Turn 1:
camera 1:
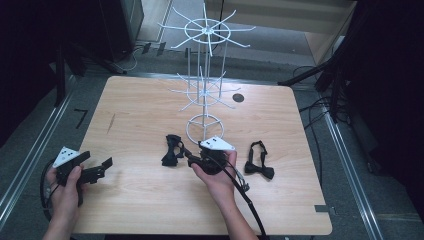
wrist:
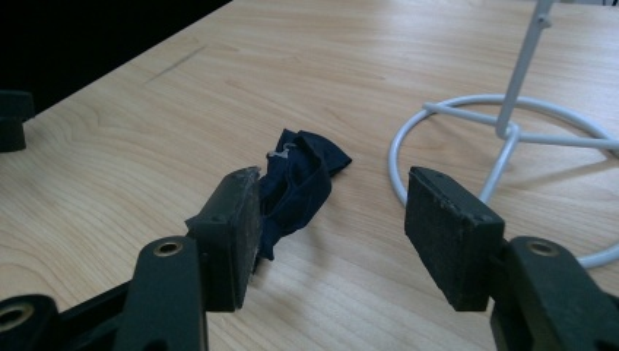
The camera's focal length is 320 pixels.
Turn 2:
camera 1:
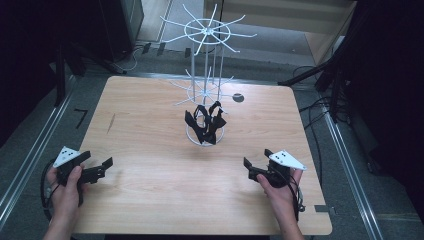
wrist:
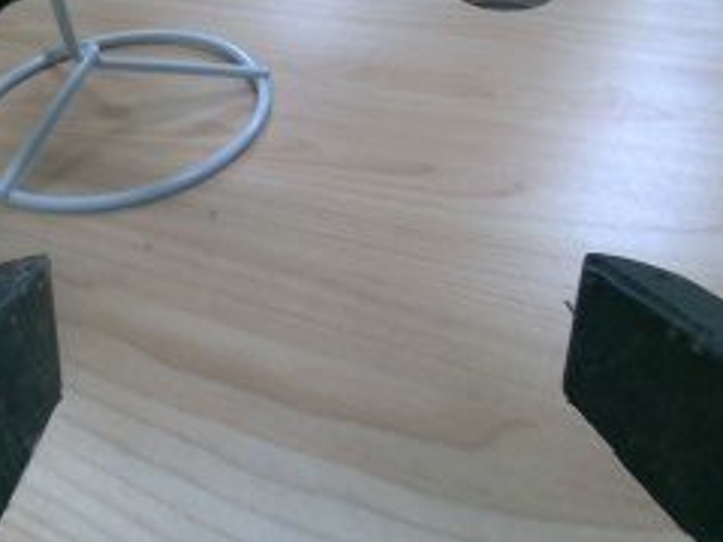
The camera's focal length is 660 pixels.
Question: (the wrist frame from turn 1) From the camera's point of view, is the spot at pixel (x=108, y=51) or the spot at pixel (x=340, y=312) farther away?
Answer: The spot at pixel (x=108, y=51)

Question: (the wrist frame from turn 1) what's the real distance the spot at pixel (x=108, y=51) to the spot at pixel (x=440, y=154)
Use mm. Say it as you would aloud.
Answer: Eight hundred twenty-seven millimetres

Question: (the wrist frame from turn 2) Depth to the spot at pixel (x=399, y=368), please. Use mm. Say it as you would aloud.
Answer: One hundred eighty-seven millimetres

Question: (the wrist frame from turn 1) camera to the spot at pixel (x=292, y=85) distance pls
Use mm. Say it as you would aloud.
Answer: Two hundred ninety millimetres

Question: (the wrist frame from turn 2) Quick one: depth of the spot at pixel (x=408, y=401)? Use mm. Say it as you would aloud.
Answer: One hundred eighty millimetres

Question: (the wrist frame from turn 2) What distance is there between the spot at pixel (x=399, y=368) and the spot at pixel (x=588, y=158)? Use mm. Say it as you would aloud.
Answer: One hundred twenty-one millimetres

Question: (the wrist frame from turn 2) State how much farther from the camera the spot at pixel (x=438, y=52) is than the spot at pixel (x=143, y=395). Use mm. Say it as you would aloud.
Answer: One hundred thirty-three millimetres

